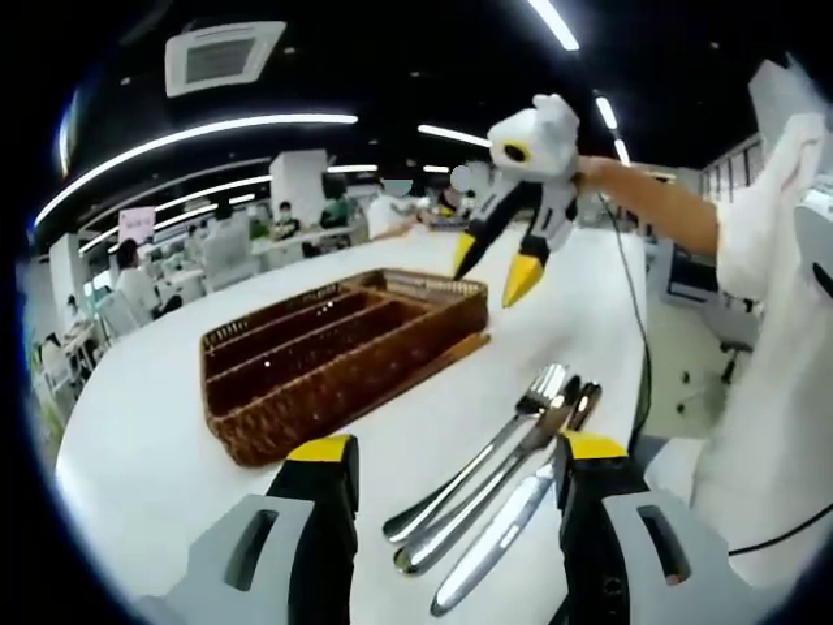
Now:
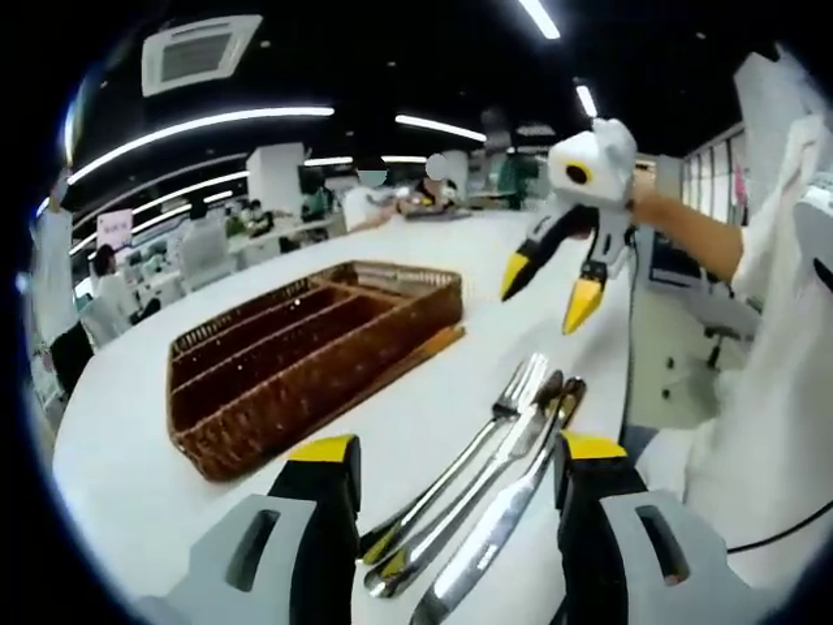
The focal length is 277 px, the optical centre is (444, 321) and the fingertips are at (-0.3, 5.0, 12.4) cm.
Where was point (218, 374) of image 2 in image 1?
[254, 367]
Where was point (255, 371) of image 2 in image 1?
[292, 366]
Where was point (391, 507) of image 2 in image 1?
[419, 492]
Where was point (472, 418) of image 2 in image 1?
[497, 415]
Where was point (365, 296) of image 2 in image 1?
[397, 301]
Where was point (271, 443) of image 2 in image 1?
[307, 432]
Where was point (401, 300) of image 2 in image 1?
[432, 306]
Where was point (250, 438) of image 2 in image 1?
[287, 426]
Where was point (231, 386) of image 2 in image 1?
[265, 378]
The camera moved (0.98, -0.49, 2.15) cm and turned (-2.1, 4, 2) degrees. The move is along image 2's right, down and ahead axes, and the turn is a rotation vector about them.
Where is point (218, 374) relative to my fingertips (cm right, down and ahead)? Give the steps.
In image 1: (254, 367)
Lens distortion: too large to triangulate
Estimated depth ≈ 19.0 cm
Right of the camera ≈ -21.2 cm
Down from the camera ≈ 5.0 cm
Offset = (right, down, depth) − fingertips = (-21.2, 5.0, 19.0) − (-0.3, 5.0, 12.4) = (-20.9, 0.0, 6.6) cm
Between the fingers? no
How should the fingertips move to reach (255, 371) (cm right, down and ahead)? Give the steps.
In image 1: (292, 366)
Lens distortion: too large to triangulate
Estimated depth ≈ 22.3 cm
Right of the camera ≈ -18.6 cm
Down from the camera ≈ 5.0 cm
Offset = (right, down, depth) − fingertips = (-18.6, 5.0, 22.3) − (-0.3, 5.0, 12.4) = (-18.3, 0.0, 9.9) cm
Between the fingers? no
